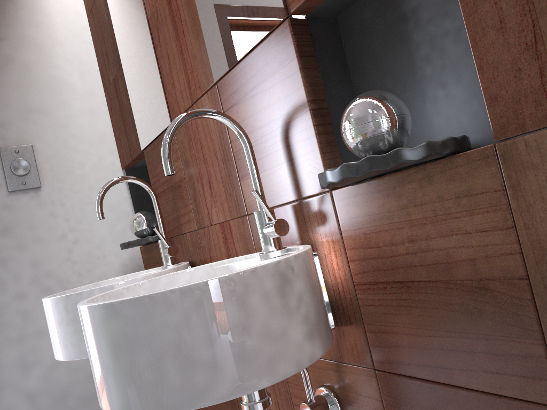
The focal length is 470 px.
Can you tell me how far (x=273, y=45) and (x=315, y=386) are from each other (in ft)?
2.26

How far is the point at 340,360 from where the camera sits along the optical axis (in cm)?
89

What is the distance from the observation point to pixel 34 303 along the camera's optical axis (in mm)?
1683

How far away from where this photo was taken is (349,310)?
84 cm

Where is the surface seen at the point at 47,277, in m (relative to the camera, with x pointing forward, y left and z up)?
(1.71, 0.82, -0.26)

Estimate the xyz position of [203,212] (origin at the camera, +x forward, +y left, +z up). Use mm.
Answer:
(1308, 194, -21)

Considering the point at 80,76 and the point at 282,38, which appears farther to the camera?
the point at 80,76

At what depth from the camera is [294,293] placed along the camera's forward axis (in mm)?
716

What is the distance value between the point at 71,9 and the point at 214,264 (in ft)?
4.70

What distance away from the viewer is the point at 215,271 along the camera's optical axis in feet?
3.42

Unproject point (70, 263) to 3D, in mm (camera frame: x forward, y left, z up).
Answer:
(1762, 754, -220)

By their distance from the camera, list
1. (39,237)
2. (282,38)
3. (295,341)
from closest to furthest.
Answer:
(295,341), (282,38), (39,237)

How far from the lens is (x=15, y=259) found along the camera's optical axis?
65.9 inches

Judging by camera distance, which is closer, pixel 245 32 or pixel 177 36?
pixel 245 32

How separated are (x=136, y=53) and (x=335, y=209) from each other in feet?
3.29

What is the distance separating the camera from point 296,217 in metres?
0.93

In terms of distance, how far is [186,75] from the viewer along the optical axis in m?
1.23

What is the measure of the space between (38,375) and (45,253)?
424 mm

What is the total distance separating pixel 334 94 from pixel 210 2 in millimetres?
395

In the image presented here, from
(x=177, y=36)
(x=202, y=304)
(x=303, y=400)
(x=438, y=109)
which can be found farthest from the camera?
(x=177, y=36)

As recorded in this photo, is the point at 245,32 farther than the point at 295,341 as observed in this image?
Yes

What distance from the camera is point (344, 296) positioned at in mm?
848

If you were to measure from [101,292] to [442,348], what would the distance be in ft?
2.75
